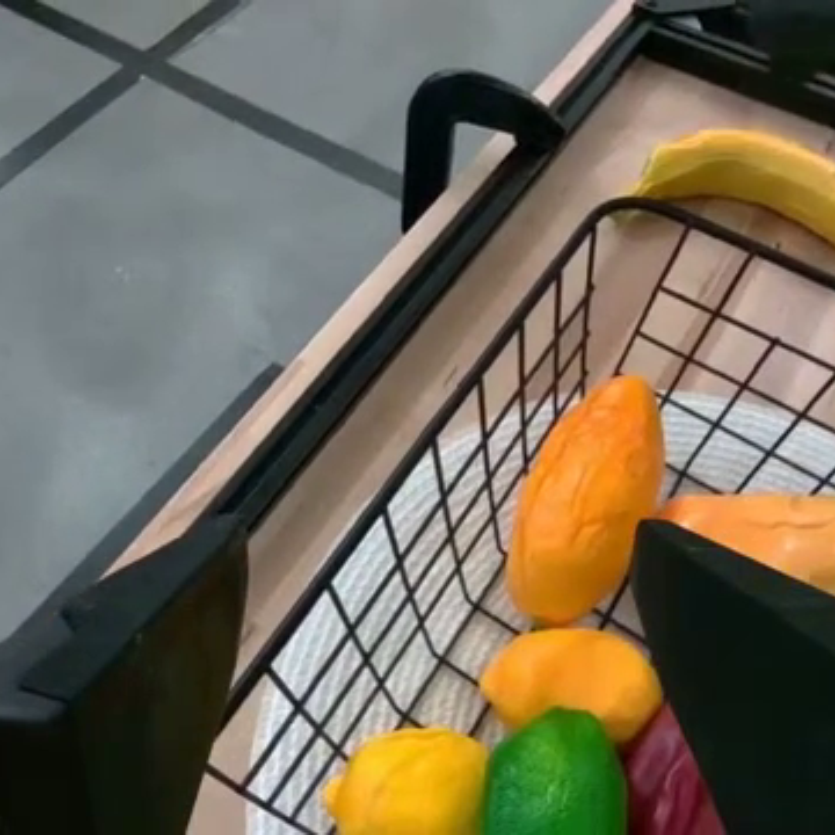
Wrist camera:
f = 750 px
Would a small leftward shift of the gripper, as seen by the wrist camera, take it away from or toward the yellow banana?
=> away from
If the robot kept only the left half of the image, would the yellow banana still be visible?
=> no
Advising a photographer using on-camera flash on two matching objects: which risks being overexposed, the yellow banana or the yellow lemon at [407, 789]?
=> the yellow lemon
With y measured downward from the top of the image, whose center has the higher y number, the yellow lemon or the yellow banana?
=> the yellow lemon
